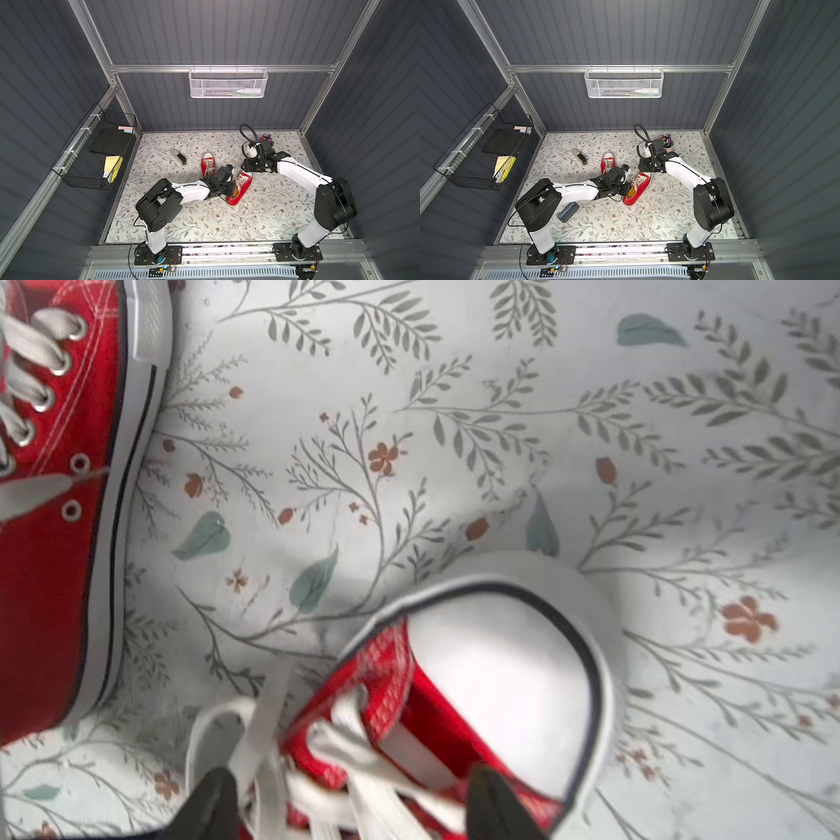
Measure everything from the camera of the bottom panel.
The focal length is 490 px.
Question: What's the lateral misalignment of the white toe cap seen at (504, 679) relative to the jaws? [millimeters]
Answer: 40mm to the right

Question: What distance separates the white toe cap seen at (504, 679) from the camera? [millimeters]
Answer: 138mm

